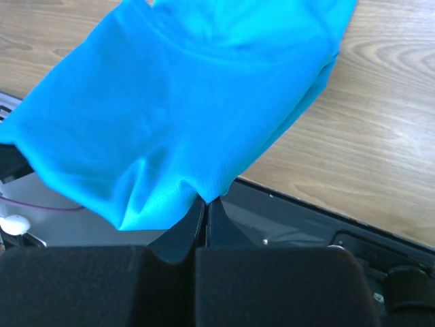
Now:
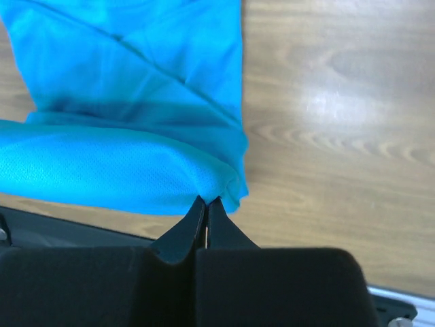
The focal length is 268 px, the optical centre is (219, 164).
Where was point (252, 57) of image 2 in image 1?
out of view
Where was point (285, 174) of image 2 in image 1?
[381, 102]
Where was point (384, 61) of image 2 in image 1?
out of view
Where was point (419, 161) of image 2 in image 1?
out of view
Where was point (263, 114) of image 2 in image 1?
[372, 31]
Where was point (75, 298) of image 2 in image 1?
on the gripper
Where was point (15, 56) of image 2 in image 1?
out of view
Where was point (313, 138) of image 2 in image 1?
[422, 60]
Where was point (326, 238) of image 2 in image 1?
[414, 188]
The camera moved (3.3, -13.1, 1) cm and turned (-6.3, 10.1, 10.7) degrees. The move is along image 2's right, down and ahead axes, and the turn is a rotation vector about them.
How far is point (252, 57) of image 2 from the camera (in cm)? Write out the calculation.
Same point in image 1: out of view, so can't triangulate
Depth ≈ 22.5 cm
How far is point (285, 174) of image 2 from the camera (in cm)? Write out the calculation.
Same point in image 1: (381, 102)
Lens distortion: small
With the camera's turn undone = (381, 102) rotated by (6.3, -10.1, -10.7) degrees = (311, 53)
Disparity in y = 53 - 174 = -121 px
Pixels from centre = 53 - 164 = -111 px
Depth = (focal length · move down - pixels from centre · move ahead) / disparity = (268 · (-13.1) - (-111) · 1) / (-121) = (-3510.8 - (-111)) / (-121) = -3399.8 / (-121) = 28.1 cm
